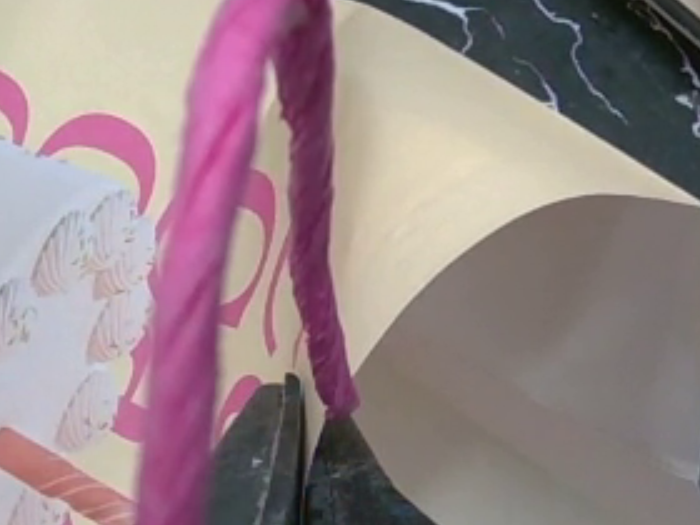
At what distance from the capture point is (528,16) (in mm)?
396

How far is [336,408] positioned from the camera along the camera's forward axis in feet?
0.408

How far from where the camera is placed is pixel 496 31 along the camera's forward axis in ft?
1.290

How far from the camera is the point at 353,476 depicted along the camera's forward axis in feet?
0.359

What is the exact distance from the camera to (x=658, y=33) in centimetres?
39.5

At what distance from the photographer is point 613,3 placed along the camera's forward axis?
39.9 centimetres
